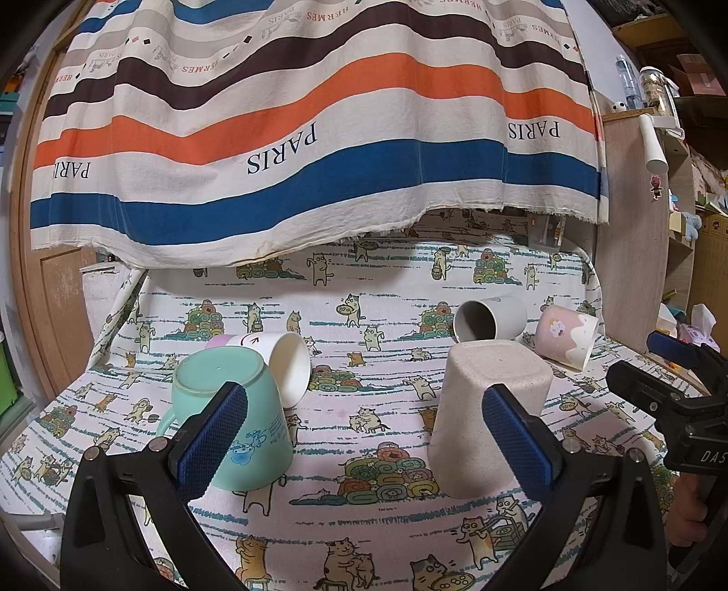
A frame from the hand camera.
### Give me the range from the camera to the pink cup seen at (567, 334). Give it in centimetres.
31.6 centimetres

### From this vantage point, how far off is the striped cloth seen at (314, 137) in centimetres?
31.3 centimetres

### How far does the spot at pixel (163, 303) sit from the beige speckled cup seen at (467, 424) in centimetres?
47.5 centimetres

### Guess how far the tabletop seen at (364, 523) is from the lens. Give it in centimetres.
14.5 centimetres

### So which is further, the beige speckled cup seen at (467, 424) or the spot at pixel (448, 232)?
the spot at pixel (448, 232)

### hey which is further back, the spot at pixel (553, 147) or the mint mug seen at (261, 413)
the spot at pixel (553, 147)

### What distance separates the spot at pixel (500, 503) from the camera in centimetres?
14.8 centimetres

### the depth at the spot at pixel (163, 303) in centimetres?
38.9 centimetres

